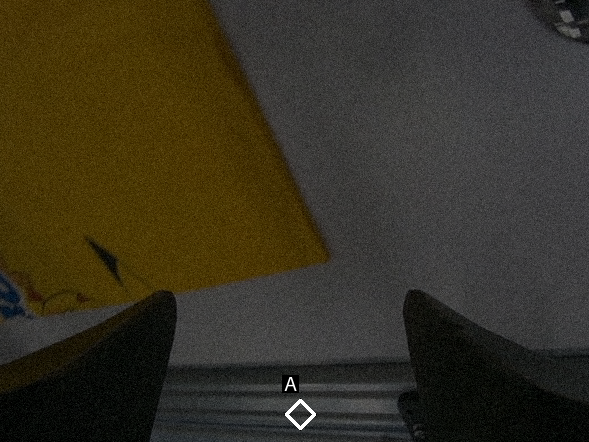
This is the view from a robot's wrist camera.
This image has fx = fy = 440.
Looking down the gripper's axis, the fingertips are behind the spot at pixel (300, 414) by 7 centimeters.
